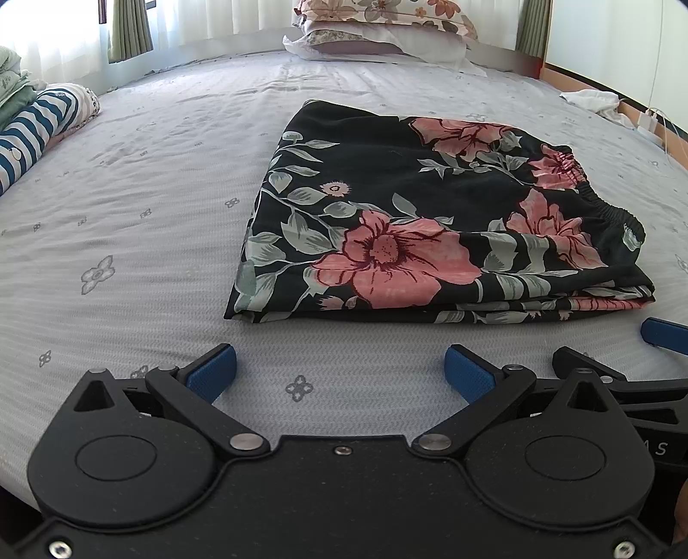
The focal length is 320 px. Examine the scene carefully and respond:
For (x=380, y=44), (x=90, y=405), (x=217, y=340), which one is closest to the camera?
(x=90, y=405)

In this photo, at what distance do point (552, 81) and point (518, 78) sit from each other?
0.301m

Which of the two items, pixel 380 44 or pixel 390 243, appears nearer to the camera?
pixel 390 243

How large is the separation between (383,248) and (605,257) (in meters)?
0.178

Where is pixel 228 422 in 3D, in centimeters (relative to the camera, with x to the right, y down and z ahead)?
(-2.7, 3.5, 6.5)

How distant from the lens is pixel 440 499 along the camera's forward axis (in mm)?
43

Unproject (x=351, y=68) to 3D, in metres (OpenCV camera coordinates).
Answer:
(0.026, -0.628, 0.859)

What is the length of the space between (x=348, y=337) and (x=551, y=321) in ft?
0.401

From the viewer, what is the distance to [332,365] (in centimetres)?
14.5

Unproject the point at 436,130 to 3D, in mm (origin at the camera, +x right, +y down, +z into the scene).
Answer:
(98, -148, 308)

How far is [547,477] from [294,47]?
1329 millimetres

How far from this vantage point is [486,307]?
0.160m

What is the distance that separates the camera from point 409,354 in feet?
0.489

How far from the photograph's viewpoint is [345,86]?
2.011ft

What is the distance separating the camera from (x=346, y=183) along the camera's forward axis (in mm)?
256

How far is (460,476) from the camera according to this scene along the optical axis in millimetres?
48

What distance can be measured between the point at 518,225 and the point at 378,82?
613mm

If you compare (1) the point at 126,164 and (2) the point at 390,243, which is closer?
(2) the point at 390,243

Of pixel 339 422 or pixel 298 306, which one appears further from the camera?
pixel 298 306

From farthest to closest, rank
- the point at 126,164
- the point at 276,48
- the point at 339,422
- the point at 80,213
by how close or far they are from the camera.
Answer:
the point at 276,48, the point at 126,164, the point at 80,213, the point at 339,422

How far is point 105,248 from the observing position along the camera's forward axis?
0.207m

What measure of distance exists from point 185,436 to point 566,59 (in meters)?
1.923

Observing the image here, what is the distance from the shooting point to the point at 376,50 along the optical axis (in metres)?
1.009
